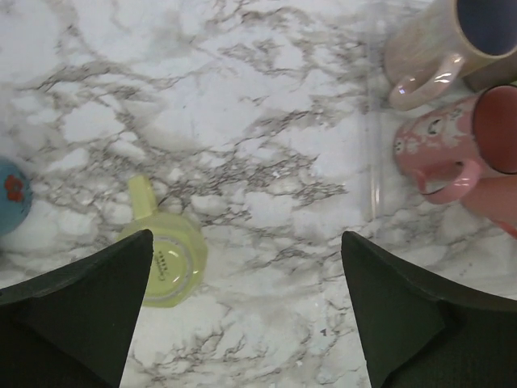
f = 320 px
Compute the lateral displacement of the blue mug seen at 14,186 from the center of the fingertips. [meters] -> Left by 0.21 meters
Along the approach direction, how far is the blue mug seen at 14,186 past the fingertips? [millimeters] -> Approximately 107 millimeters
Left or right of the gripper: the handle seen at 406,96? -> Right
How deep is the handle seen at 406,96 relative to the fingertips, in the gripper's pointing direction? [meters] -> Approximately 0.22 meters
